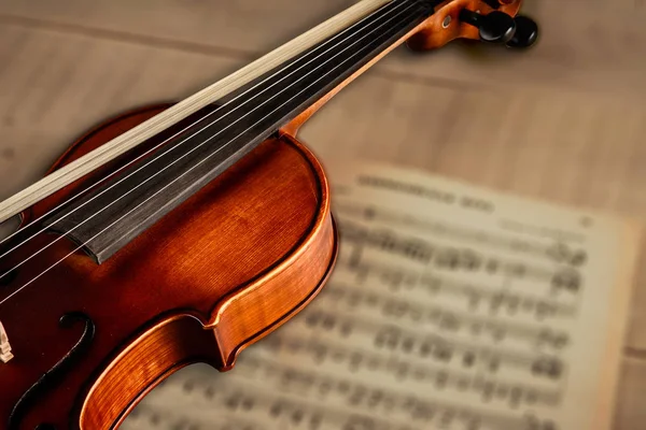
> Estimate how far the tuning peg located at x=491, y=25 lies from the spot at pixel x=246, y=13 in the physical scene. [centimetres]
roughly 14.6 centimetres
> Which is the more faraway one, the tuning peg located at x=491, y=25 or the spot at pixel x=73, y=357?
the tuning peg located at x=491, y=25
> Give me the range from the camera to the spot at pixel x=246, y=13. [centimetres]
roughly 71.8 centimetres
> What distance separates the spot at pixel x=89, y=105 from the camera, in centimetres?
roughly 67.1 centimetres
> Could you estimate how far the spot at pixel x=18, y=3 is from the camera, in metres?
roughly 0.717 metres
